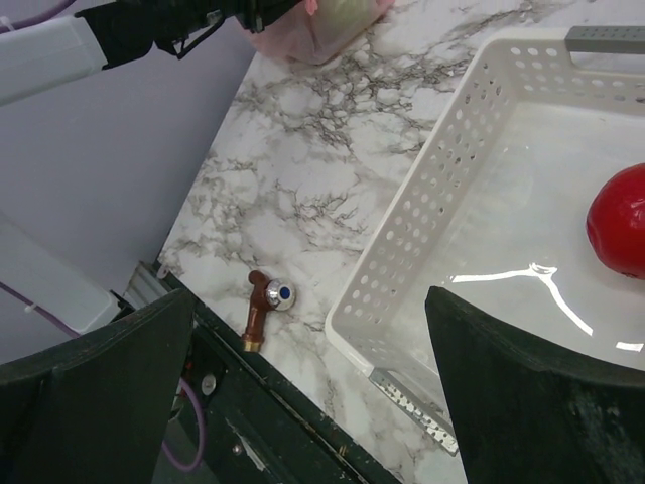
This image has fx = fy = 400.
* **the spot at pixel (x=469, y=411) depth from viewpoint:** 4.1 in.
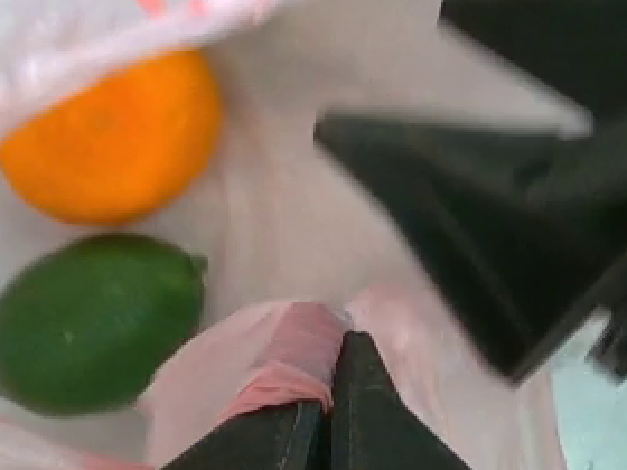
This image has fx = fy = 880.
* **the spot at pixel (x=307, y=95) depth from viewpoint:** 14.1 in.
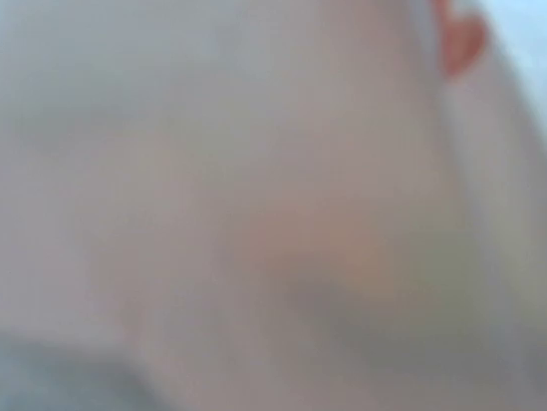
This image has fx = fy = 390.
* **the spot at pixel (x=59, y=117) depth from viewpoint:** 9.9 in.
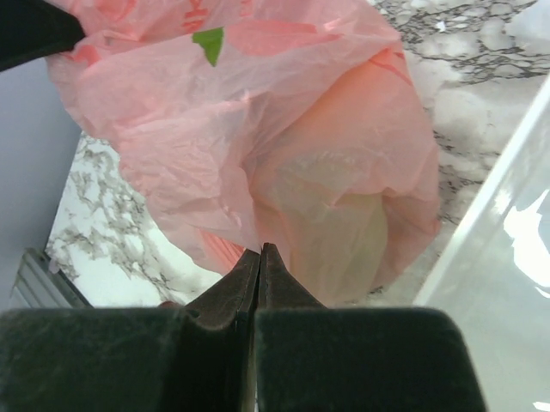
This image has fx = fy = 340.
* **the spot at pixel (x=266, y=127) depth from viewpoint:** 5.2 in.
